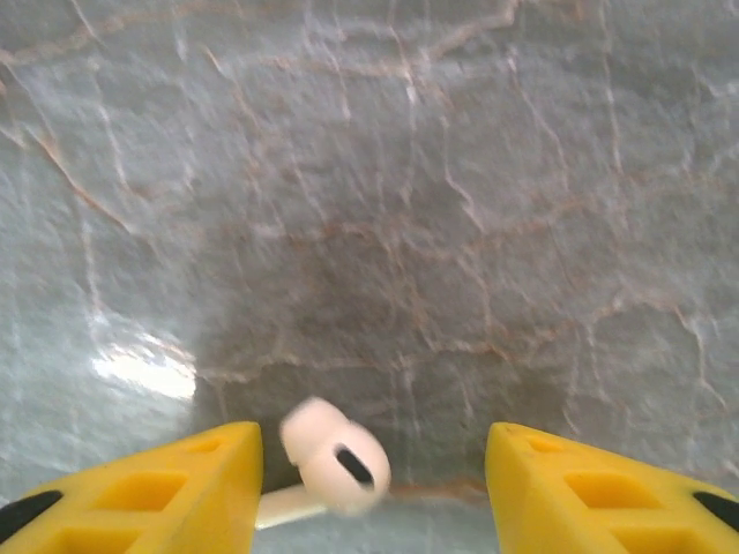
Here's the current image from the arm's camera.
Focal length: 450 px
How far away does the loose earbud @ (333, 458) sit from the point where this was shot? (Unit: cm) ~8.3cm.
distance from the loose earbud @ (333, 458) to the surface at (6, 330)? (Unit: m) ~0.071m.
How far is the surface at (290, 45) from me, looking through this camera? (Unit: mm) ~80mm.
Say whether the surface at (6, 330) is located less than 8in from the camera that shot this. Yes.
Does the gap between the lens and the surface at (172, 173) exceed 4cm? Yes.
